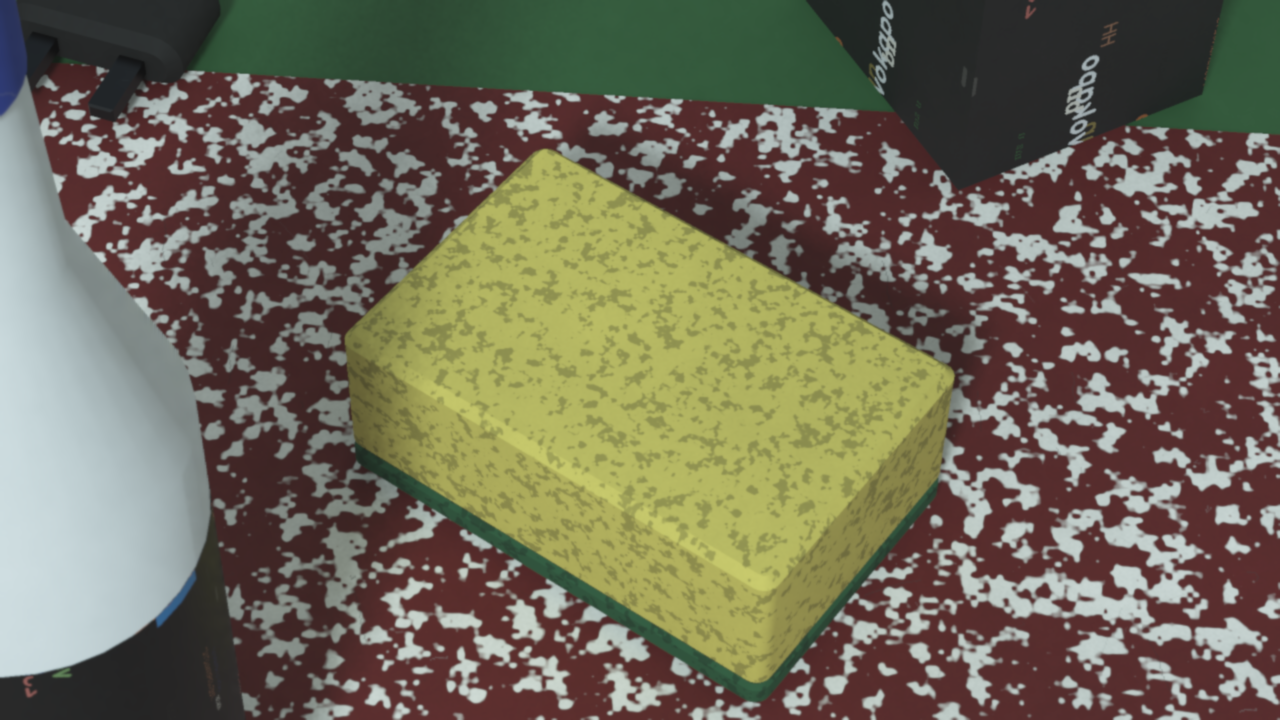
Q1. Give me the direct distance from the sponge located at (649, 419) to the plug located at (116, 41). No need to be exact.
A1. 18 cm

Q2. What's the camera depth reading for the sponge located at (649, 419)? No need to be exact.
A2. 59 cm

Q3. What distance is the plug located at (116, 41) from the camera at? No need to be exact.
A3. 69 cm

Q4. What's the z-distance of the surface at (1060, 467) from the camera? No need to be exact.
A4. 63 cm

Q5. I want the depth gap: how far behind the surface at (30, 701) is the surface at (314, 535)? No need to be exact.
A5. 15 cm

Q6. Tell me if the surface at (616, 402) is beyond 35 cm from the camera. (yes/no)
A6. yes

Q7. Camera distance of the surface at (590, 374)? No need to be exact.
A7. 59 cm

